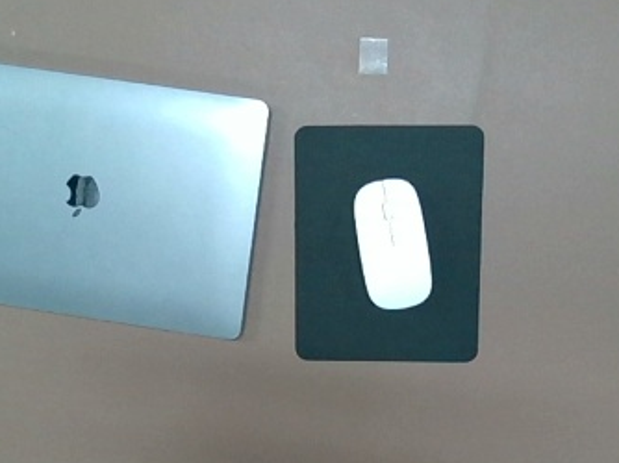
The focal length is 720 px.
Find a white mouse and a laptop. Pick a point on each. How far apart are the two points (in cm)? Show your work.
White mouse: pixel (388, 215), depth ≈ 62.2 cm
Laptop: pixel (80, 197), depth ≈ 62.9 cm
Offset in the image plane ≈ 27.0 cm
Depth offset = 62.9 - 62.2 = 0.7 cm
Distance = √(offset in the image plane² + depth offset²) = √(27.0² + 0.7²) = 27.0 cm
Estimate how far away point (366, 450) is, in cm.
66.2
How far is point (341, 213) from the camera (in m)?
0.632
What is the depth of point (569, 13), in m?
0.599
